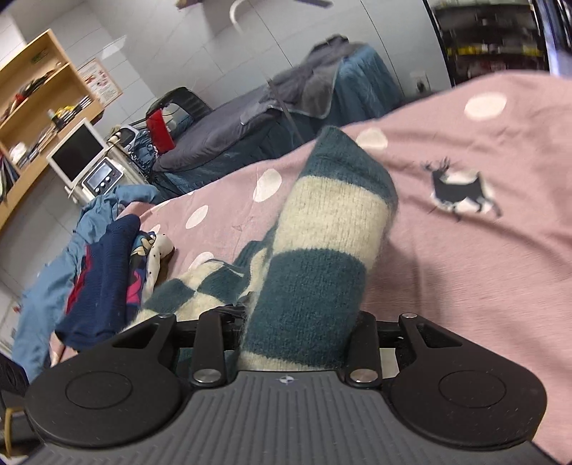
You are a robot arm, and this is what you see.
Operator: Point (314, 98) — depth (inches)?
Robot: 31.1
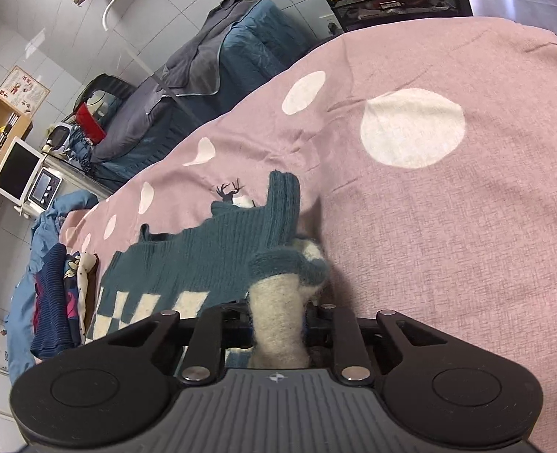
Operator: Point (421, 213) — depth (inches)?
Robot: 4.9
